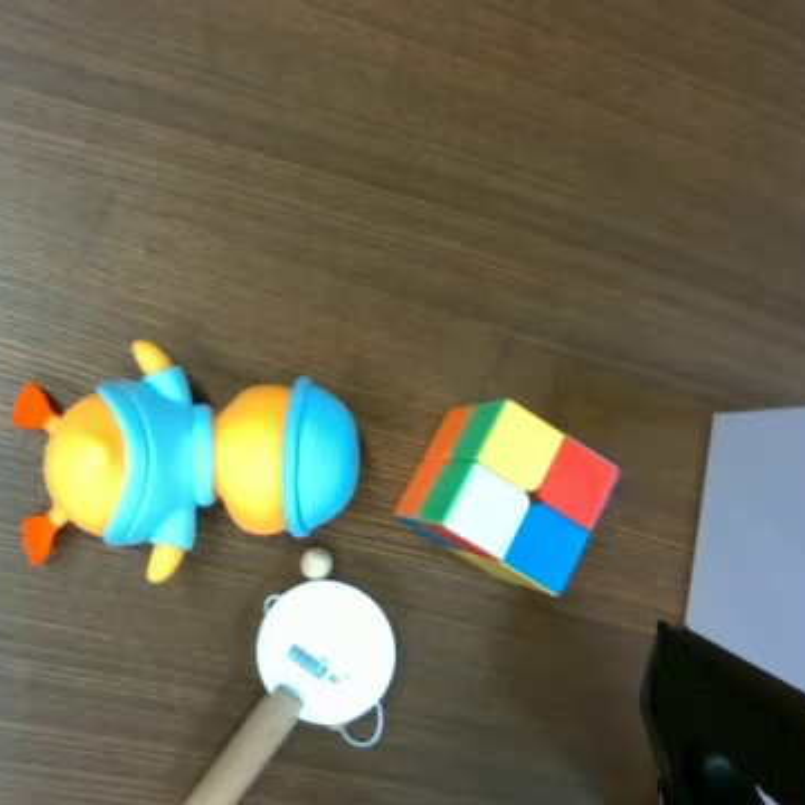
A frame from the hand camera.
lateral correction for the two-by-two puzzle cube at (x=510, y=488) (cm): right: 7.1
the blue-and-orange toy at (x=144, y=461) distance (gripper tips) (cm): 13.5
gripper advance needed to reach the two-by-two puzzle cube at (x=510, y=488) (cm): 13.5
